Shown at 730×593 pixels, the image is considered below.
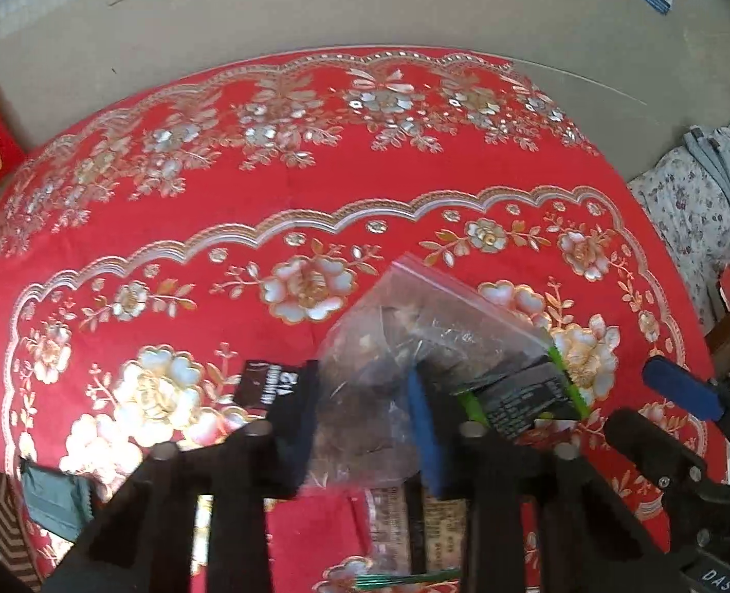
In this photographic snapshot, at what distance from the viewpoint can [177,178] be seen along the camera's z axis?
0.206 meters

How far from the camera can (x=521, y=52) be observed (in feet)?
1.175

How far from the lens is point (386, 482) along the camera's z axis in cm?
10.6

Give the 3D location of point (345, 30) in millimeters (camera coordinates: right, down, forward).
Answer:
(-26, -356, 311)

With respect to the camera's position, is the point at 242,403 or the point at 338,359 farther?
the point at 242,403

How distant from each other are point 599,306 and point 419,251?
5.32 inches

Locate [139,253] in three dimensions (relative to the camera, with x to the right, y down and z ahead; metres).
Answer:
(-0.154, -0.029, 0.175)

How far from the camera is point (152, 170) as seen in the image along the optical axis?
210 mm

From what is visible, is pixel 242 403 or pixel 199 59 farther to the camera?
pixel 199 59

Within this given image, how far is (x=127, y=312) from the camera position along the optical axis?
6.16 inches

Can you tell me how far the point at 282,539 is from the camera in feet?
0.371

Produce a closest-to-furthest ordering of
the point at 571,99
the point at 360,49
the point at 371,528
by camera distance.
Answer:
the point at 371,528 < the point at 360,49 < the point at 571,99

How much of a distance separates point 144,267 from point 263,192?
0.097 metres

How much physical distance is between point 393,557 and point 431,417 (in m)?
0.073

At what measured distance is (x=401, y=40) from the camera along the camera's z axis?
338 millimetres

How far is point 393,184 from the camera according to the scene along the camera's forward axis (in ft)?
0.686

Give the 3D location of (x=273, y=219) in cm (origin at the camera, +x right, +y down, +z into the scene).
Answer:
(-5.8, -4.9, 19.1)

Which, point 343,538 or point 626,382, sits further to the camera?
point 626,382

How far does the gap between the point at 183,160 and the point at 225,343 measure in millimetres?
170

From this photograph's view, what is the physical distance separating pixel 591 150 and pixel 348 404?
362 millimetres

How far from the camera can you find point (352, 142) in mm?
228

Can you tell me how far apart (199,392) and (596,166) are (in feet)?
1.284

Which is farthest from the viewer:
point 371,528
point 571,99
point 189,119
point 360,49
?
point 571,99
